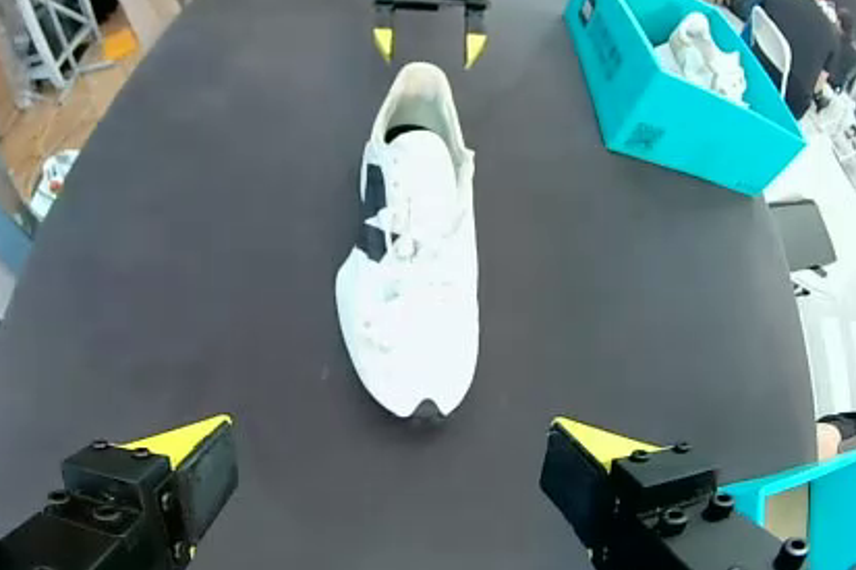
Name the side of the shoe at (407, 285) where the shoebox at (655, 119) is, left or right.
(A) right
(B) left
A
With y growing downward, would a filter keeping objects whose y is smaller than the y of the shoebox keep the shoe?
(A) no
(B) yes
A
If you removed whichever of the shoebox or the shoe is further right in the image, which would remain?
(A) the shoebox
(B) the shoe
B
